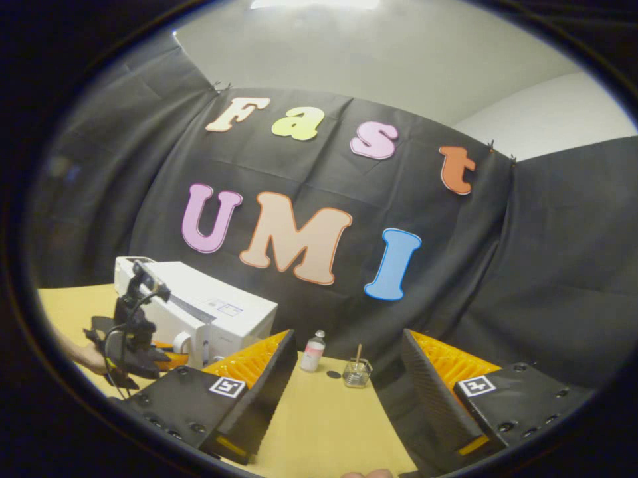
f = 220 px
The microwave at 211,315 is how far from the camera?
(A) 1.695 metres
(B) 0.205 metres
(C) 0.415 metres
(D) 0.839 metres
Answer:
C
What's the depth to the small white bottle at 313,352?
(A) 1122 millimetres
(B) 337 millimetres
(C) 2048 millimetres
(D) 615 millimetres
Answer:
D
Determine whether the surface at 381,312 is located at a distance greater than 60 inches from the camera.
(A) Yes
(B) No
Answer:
B
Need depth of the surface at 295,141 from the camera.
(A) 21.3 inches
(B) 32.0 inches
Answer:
B
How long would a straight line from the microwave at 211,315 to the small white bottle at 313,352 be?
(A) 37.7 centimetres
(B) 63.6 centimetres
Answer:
A
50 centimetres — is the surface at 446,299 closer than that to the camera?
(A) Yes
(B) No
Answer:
B
